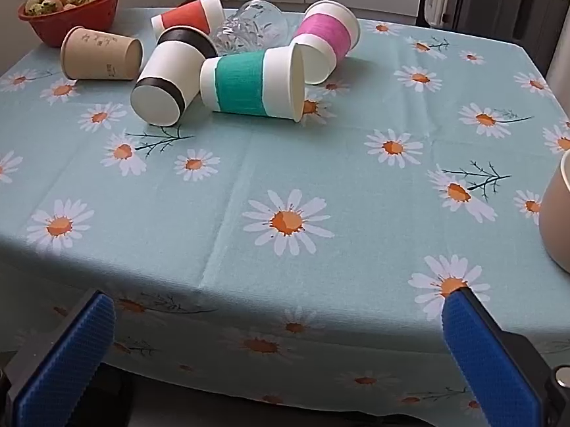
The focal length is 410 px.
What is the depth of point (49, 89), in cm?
46.2
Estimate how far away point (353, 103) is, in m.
0.42
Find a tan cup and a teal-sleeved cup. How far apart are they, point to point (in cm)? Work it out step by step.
Tan cup: pixel (100, 55), depth ≈ 42.8 cm
Teal-sleeved cup: pixel (249, 82), depth ≈ 36.0 cm
Offset in the image plane ≈ 19.2 cm
Depth offset = 42.8 − 36.0 = 6.8 cm
Total distance = √(offset in the image plane² + depth offset²) = √(19.2² + 6.8²) = 20.4 cm
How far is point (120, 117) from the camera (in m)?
0.41
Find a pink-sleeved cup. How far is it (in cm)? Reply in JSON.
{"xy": [326, 31], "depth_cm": 42.4}
